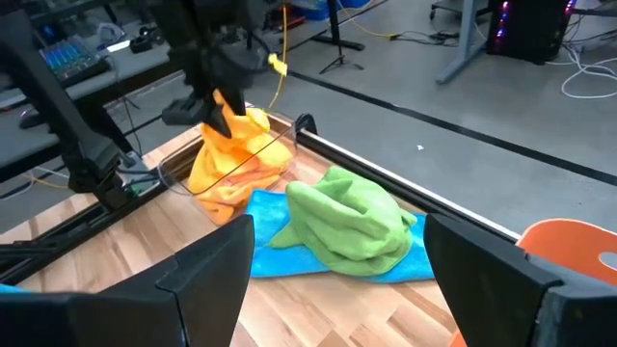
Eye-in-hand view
**Question:** Exercise: find the lateral displacement from the fingertips to the green towel @ (x=347, y=217).
**Answer:** 3.3 centimetres right

**Question:** find the forward offset of the green towel @ (x=347, y=217) from the fingertips along the gripper's axis
**Answer:** 28.4 centimetres

